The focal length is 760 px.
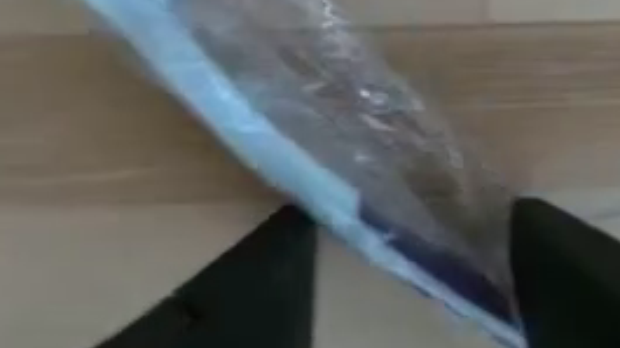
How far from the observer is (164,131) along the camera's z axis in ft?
0.33

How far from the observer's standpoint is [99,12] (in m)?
0.09

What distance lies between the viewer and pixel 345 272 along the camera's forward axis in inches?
4.24

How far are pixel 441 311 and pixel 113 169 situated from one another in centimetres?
4.9

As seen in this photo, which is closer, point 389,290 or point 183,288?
point 183,288

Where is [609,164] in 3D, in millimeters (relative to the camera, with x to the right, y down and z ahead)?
(40, -1, 99)

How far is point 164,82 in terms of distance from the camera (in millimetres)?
95

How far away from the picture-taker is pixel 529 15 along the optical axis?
9.1 cm

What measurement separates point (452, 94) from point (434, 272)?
0.079ft

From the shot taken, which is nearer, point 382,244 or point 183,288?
point 183,288

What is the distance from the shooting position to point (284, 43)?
93mm

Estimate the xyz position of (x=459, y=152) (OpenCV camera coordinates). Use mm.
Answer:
(20, -3, 99)

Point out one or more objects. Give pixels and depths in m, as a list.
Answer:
- plastic-wrapped toothbrush [209, 68]: 0.093 m

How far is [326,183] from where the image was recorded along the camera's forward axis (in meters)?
0.10

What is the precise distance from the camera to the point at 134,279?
10.7 centimetres

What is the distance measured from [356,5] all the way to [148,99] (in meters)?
0.03

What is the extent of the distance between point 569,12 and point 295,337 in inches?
2.01
